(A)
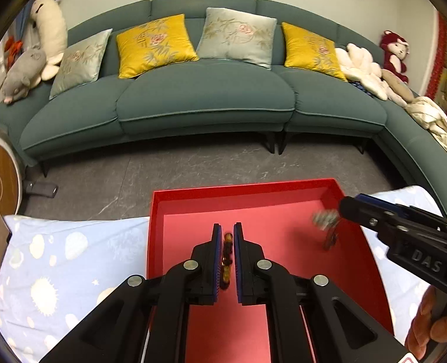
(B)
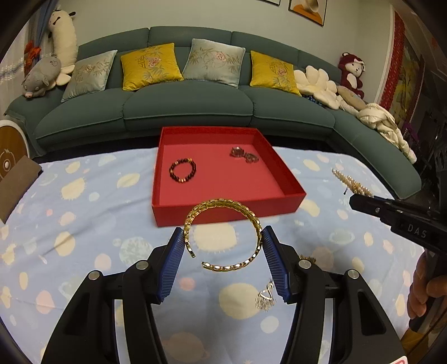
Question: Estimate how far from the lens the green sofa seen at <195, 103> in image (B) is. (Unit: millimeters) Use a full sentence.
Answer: The green sofa seen at <195, 103> in image (B) has a depth from the camera of 797mm.

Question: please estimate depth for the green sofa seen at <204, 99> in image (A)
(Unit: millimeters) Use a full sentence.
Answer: The camera is separated from the green sofa seen at <204, 99> in image (A) by 594mm.

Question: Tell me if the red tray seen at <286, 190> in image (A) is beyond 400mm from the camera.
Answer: No

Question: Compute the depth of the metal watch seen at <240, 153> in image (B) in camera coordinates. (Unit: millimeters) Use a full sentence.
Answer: Looking through the camera, the metal watch seen at <240, 153> in image (B) is about 400mm away.

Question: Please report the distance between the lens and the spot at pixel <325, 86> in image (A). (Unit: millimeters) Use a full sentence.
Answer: The spot at pixel <325, 86> in image (A) has a depth from the camera of 688mm.

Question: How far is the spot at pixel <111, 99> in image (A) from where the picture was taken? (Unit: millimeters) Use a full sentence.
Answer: The camera is separated from the spot at pixel <111, 99> in image (A) by 568mm.

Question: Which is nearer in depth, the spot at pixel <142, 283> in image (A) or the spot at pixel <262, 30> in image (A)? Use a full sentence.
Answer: Out of the spot at pixel <142, 283> in image (A) and the spot at pixel <262, 30> in image (A), closest to the camera is the spot at pixel <142, 283> in image (A).

